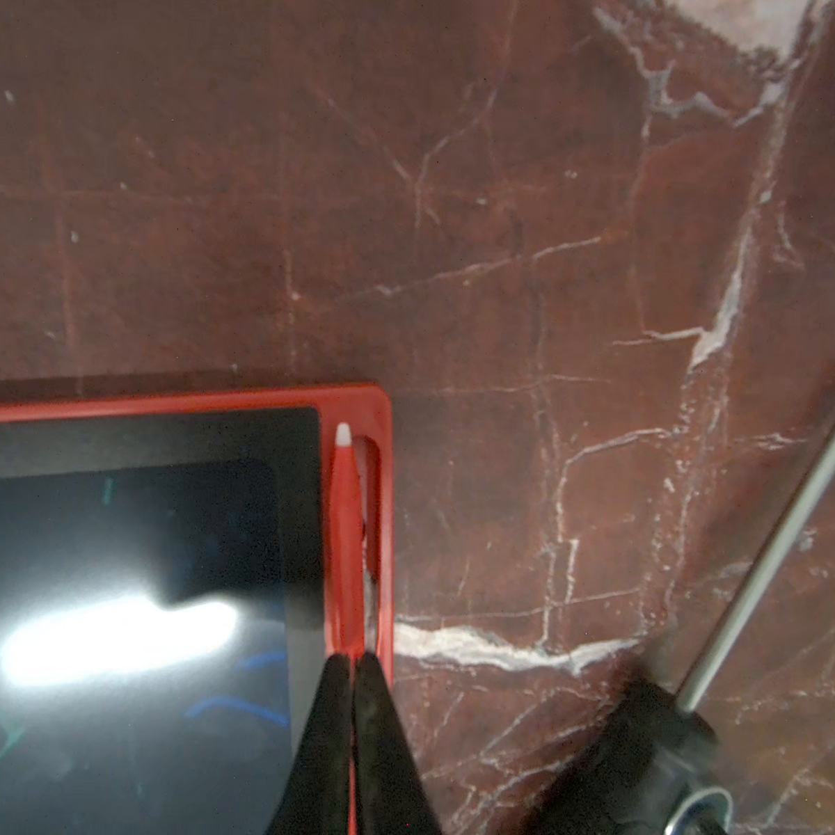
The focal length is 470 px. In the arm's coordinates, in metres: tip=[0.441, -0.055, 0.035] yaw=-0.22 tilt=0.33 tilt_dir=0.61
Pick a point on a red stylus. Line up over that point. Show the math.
Red stylus: pixel (344, 521)
Spot straight below the gripper: (341, 640)
Offset right in the image ≈ 0.000 m
Offset up in the image ≈ 0.029 m
Image right, in the arm's axes = (cos(yaw), sin(yaw)) = (cos(-0.22), sin(-0.22)) = (0.976, -0.218)
Image up, in the arm's axes = (-sin(yaw), cos(yaw)) = (0.218, 0.976)
Move = offset right × image right + offset up × image up = 0.000 × (0.976, -0.218) + 0.029 × (0.218, 0.976) = (0.006, 0.028) m
Target = tip + move = (0.441, -0.055) + (0.006, 0.028) = (0.447, -0.027) m
Distance to move = √(0.006² + 0.028²) = 0.029 m
Lined up to begin with (within 0.02 m)? 0.029 ≥ 0.02, so no
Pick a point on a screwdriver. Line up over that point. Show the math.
Screwdriver: pixel (777, 550)
Spot straight below the gripper: (341, 640)
Offset right in the image ≈ 0.116 m
Offset up in the image ≈ 0.011 m
Image right, in the arm's axes = (cos(yaw), sin(yaw)) = (cos(-0.22), sin(-0.22)) = (0.976, -0.218)
Image up, in the arm's axes = (-sin(yaw), cos(yaw)) = (0.218, 0.976)
Move = offset right × image right + offset up × image up = 0.116 × (0.976, -0.218) + 0.011 × (0.218, 0.976) = (0.116, -0.015) m
Target = tip + move = (0.441, -0.055) + (0.116, -0.015) = (0.557, -0.070) m
Distance to move = √(0.116² + (-0.015)²) = 0.117 m
Lined up to begin with (within 0.02 m)? 0.117 ≥ 0.02, so no
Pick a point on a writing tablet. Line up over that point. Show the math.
Writing tablet: pixel (57, 413)
Spot straight below the gripper: (341, 640)
Offset right in the image ≈ -0.053 m
Offset up in the image ≈ 0.051 m
Image right, in the arm's axes = (cos(yaw), sin(yaw)) = (cos(-0.22), sin(-0.22)) = (0.976, -0.218)
Image up, in the arm's axes = (-sin(yaw), cos(yaw)) = (0.218, 0.976)
Move = offset right × image right + offset up × image up = -0.053 × (0.976, -0.218) + 0.051 × (0.218, 0.976) = (-0.041, 0.061) m
Target = tip + move = (0.441, -0.055) + (-0.041, 0.061) = (0.400, 0.006) m
Distance to move = √((-0.041)² + 0.061²) = 0.073 m
Lined up to begin with (within 0.02 m)? 0.073 ≥ 0.02, so no
